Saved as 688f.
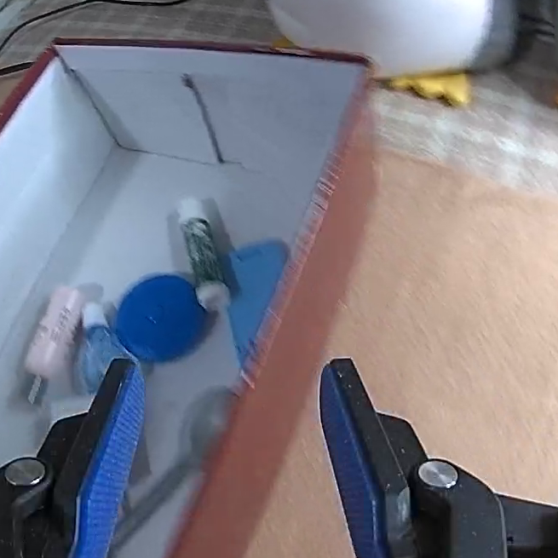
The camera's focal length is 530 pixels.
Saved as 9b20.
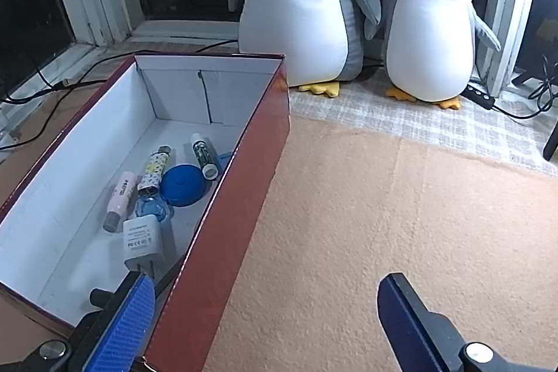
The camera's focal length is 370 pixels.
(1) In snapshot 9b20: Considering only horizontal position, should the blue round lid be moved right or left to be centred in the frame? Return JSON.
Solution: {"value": "right"}
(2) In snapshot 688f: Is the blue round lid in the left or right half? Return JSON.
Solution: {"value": "left"}
